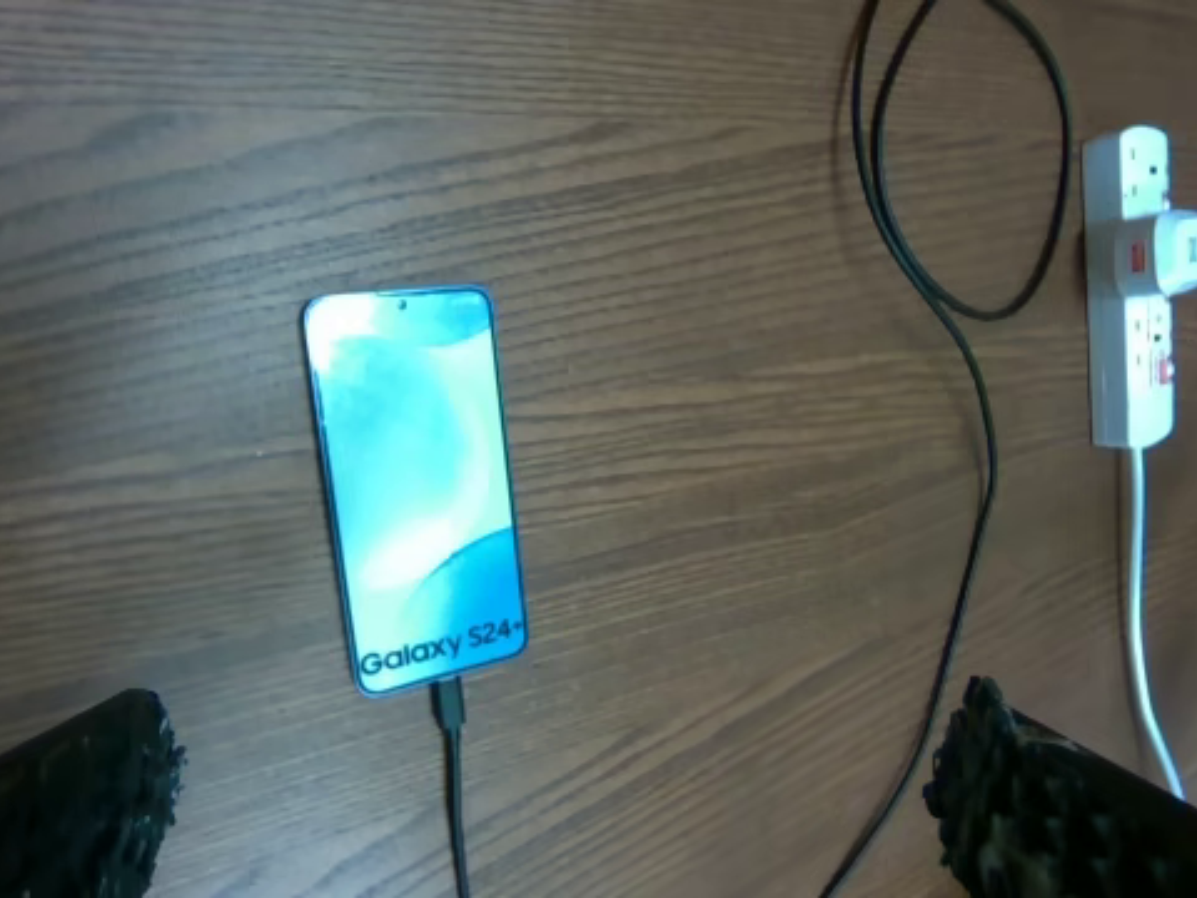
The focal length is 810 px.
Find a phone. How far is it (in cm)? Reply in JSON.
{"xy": [400, 345], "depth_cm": 31.6}
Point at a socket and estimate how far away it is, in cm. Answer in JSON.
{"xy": [1130, 370], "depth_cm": 52.5}
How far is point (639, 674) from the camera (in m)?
0.39
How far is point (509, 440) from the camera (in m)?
0.35
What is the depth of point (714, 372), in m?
0.40
